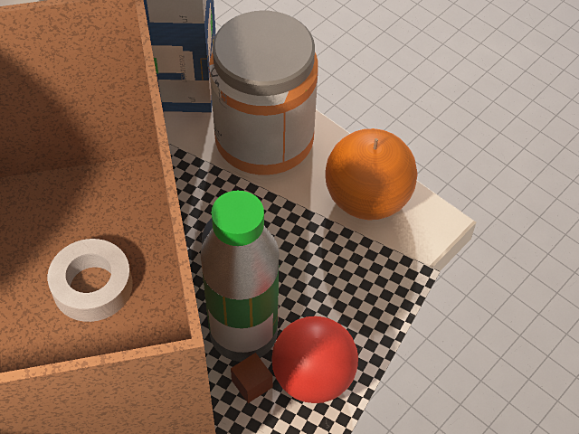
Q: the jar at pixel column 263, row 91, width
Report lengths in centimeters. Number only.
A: 7.6
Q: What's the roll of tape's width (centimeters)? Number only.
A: 5.6
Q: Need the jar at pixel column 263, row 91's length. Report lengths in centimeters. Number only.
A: 12.4
